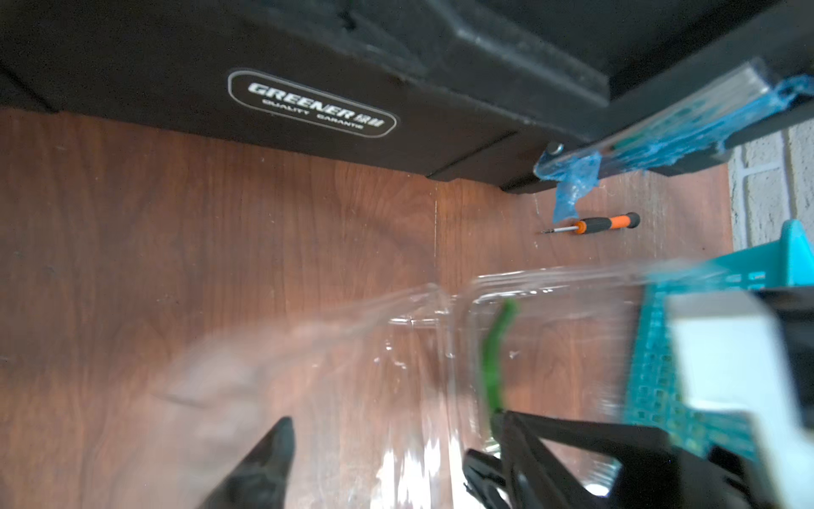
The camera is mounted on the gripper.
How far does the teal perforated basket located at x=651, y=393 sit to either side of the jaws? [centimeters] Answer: right: 22.8
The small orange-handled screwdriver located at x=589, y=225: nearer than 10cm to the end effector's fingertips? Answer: No.
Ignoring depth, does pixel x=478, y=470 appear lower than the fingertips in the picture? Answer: Yes.
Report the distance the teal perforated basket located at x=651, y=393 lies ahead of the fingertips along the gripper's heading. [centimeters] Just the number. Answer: 11.7
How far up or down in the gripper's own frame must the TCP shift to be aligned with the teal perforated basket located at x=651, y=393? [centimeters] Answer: down: 13.3
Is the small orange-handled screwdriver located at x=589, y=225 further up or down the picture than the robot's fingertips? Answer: Up.
